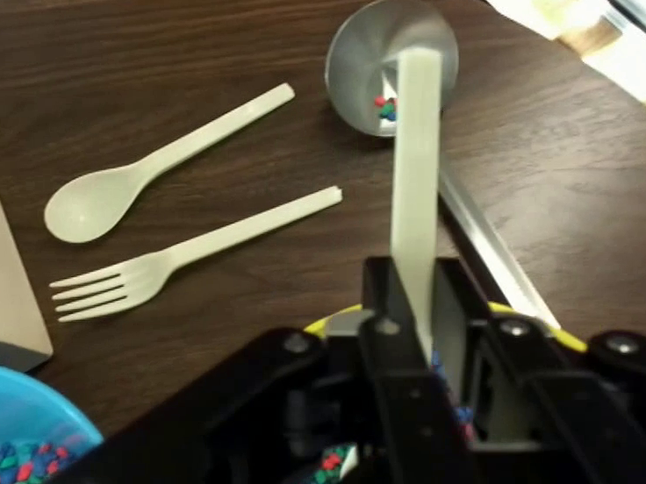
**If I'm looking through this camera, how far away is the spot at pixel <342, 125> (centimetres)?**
About 34.0 cm from the camera.

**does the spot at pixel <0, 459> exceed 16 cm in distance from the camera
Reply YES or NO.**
YES

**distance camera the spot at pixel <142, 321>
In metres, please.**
I'd say 0.319 m.

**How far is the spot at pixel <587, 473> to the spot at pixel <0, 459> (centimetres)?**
Estimated: 29.2 cm.

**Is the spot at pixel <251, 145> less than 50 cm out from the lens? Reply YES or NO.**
YES

